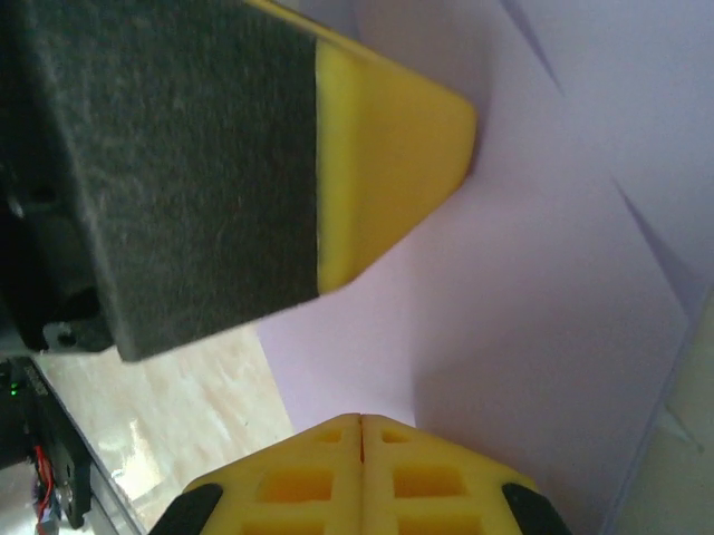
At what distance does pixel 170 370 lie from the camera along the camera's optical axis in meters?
0.187

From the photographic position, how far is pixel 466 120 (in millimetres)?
75

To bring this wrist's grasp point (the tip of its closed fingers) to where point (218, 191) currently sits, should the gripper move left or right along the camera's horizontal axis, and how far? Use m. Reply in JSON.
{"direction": "left", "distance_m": 0.018}

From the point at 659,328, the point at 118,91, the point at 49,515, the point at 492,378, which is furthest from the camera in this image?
the point at 49,515

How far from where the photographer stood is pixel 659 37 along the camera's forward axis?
0.063 metres

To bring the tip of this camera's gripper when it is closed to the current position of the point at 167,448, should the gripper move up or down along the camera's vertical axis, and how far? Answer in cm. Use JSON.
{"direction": "down", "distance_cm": 4.7}

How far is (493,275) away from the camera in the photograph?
8.6 centimetres

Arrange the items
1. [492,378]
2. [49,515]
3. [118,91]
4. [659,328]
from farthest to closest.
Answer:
[49,515] > [492,378] > [659,328] > [118,91]

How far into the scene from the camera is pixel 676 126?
0.064m

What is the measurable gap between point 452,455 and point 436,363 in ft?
0.089

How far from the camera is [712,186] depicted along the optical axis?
0.203 feet

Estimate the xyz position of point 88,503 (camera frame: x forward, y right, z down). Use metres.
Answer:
(0.307, -0.190, 0.164)

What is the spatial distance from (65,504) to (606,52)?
0.414 m

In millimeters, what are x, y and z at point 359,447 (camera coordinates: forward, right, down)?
(75, 0, 30)

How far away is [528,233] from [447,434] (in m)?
0.048

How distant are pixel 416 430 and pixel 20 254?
0.072m

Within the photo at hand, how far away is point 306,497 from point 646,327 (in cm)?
6.2

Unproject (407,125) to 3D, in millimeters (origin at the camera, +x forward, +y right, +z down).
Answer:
(62, 7, -21)

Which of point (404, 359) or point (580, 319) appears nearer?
point (580, 319)

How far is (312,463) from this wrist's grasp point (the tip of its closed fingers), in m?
0.024

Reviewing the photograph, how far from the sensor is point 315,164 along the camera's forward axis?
0.056 meters

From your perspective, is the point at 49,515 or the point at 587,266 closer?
the point at 587,266

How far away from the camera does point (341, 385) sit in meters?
0.118

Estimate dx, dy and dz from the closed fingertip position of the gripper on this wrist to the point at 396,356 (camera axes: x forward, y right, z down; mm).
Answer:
(11, 9, -15)

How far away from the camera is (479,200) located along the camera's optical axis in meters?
0.085

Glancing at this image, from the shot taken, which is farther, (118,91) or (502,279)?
(502,279)
